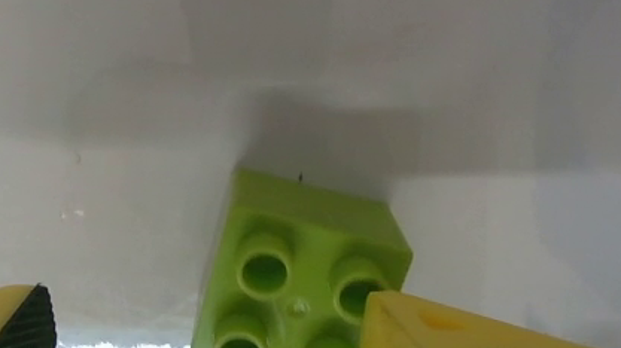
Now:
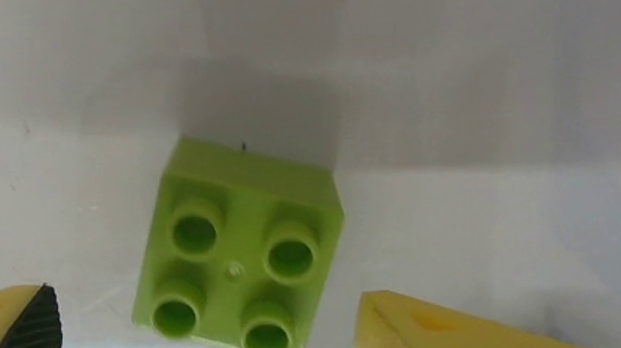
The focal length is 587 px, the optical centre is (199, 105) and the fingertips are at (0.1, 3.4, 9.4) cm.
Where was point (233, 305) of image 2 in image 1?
[297, 342]
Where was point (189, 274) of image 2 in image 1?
[255, 311]
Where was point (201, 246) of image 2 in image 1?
[271, 284]
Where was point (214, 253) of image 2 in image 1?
[283, 291]
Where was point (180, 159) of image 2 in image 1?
[246, 193]
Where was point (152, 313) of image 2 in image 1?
out of view
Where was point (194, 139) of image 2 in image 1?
[253, 169]
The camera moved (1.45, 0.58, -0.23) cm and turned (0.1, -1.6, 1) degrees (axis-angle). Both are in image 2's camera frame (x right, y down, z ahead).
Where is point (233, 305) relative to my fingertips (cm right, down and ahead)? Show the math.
Same point in image 1: (297, 342)
Lens distortion: small
Corrected for the turn = (297, 342) rotated by (-0.1, 1.6, -1) degrees = (318, 343)
Disparity in x = 318 - 233 = 85 px
Pixels from centre = 318 - 199 = 119 px
Depth = (focal length · move right - pixels from centre · move ahead) / disparity = (587 · 1.45 - 119 · (-0.23)) / 85 = (851.15 - (-27.37)) / 85 = 878.52 / 85 = 10.3 cm
Right of the camera = (x - centre x) · depth / focal length = (233 - 199) · 10.3 / 587 = 0.6 cm
Down from the camera = (y - centre y) · depth / focal length = (305 - 105) · 10.3 / 587 = 3.5 cm
From the fingertips = (right, down, depth) - fingertips = (0.6, 3.5, 10.3) - (0.1, 3.4, 9.4) = (0.5, 0.1, 0.9) cm
If I closed now, would that point be between the fingertips? maybe
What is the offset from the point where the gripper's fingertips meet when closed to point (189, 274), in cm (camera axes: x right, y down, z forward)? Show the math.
Same point in image 1: (255, 311)
Lens distortion: small
Corrected for the turn = (255, 311) rotated by (-0.1, 1.6, -1) degrees = (275, 312)
Disparity in x = 275 - 189 = 86 px
Pixels from centre = 275 - 199 = 76 px
Depth = (focal length · move right - pixels from centre · move ahead) / disparity = (587 · 1.45 - 76 · (-0.23)) / 86 = (851.15 - (-17.48)) / 86 = 868.63 / 86 = 10.1 cm
Right of the camera = (x - centre x) · depth / focal length = (189 - 199) · 10.1 / 587 = -0.2 cm
Down from the camera = (y - centre y) · depth / focal length = (274 - 105) · 10.1 / 587 = 2.9 cm
From the fingertips = (right, down, depth) - fingertips = (-0.2, 2.9, 10.1) - (0.1, 3.4, 9.4) = (-0.3, -0.5, 0.7) cm
If I closed now, would that point be between the fingertips? maybe
